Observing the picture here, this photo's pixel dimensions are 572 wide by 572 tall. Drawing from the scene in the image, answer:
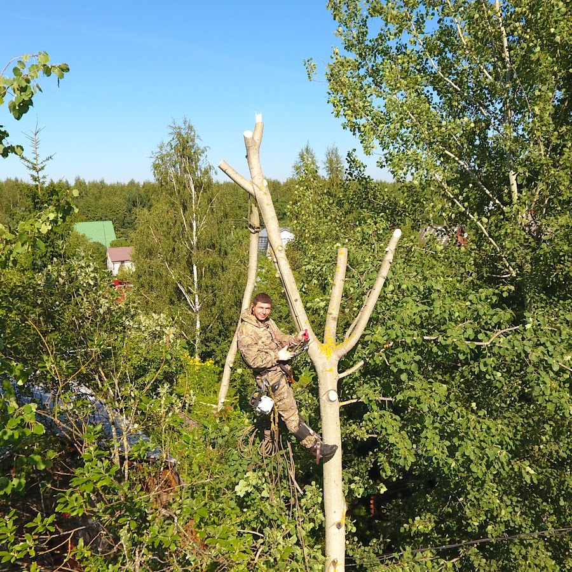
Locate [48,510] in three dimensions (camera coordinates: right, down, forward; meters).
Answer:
(-3.36, 3.17, 6.41)

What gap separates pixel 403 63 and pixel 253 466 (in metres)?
7.35

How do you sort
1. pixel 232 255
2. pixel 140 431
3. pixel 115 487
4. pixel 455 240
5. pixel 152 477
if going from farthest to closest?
1. pixel 232 255
2. pixel 455 240
3. pixel 140 431
4. pixel 152 477
5. pixel 115 487

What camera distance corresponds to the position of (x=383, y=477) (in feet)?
20.1

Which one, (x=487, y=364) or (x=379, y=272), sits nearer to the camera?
(x=379, y=272)

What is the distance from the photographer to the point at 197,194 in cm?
2072

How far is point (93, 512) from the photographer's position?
451 cm

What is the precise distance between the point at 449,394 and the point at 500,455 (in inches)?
54.3

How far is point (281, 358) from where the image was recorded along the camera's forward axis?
446 centimetres

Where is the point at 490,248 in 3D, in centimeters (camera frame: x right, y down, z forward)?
(350, -64, 777)

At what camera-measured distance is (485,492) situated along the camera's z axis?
20.3 ft

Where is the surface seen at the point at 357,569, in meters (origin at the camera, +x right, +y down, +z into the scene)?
(1.22, 4.83, 7.73)

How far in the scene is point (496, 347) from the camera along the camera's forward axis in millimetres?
5070

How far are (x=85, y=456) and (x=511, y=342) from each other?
449 cm

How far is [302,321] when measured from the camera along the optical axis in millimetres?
4141

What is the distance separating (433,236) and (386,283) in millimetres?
3058

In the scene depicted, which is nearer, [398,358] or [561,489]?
[398,358]

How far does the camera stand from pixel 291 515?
18.1ft

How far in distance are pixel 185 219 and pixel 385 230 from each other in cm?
1365

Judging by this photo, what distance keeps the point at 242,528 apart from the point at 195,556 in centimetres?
140

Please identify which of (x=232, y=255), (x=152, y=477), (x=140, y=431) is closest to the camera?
(x=152, y=477)

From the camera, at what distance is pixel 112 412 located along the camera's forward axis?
600 cm

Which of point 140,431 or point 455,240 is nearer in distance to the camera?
point 140,431
